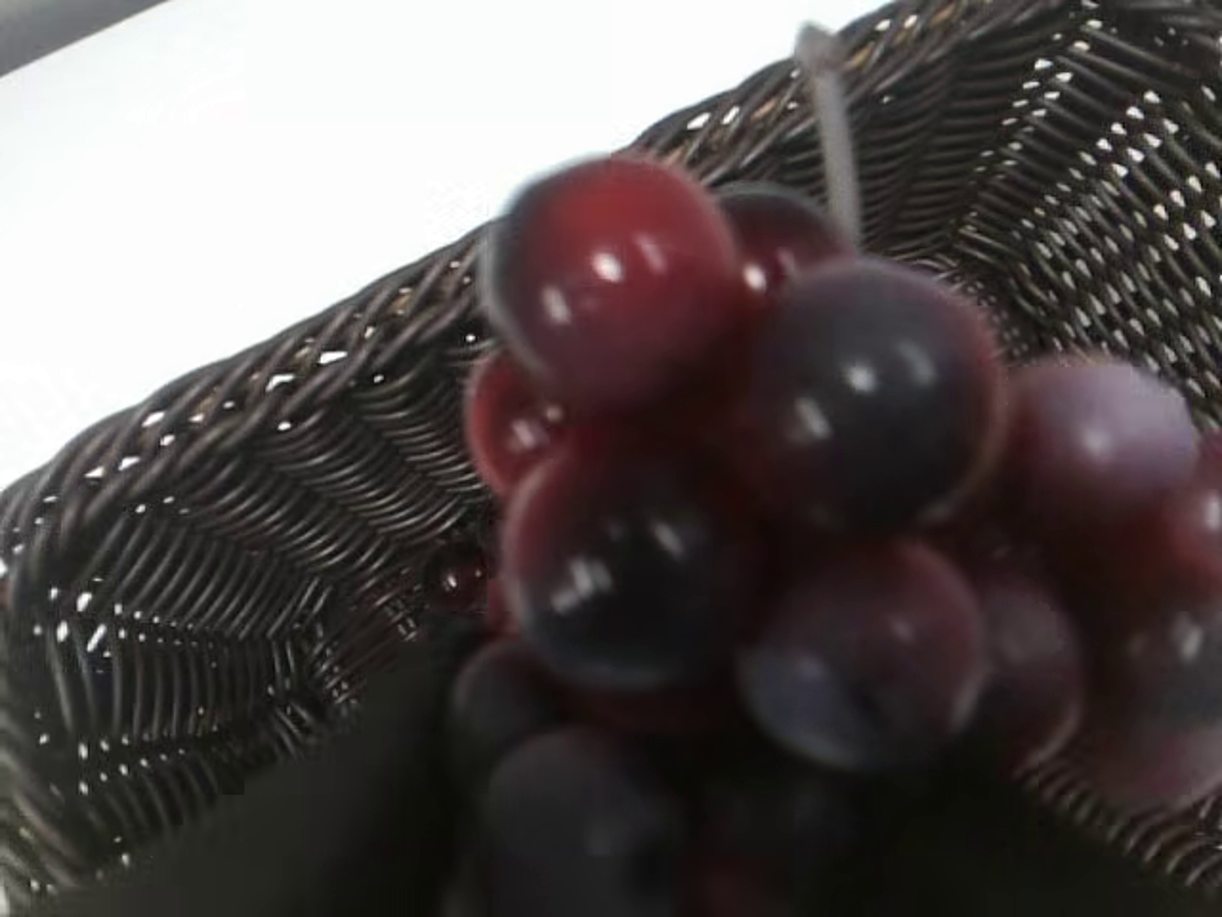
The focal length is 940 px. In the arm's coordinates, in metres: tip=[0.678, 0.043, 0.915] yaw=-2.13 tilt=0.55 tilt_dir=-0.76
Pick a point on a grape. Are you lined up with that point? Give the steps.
Grape: pixel (764, 497)
Going straight down, the gripper lands at: (628, 674)
Error right in the picture ≈ 0.008 m
Error up in the picture ≈ 0.019 m
Picture right, in the arm's axes = (cos(yaw), sin(yaw)) = (cos(-2.13), sin(-2.13)) = (-0.531, -0.848)
Picture up, in the arm's axes = (-sin(yaw), cos(yaw)) = (0.848, -0.531)
Move = error right * picture right + error up * picture up = 0.008 * (-0.531, -0.848) + 0.019 * (0.848, -0.531) = (0.012, -0.017) m
Target = tip + move = (0.678, 0.043) + (0.012, -0.017) = (0.690, 0.026) m
Length of the move = sqrt(0.012^2 + (-0.017)^2) = 0.021 m
Lined up (within 0.02 m)? 0.021 >= 0.02, so no
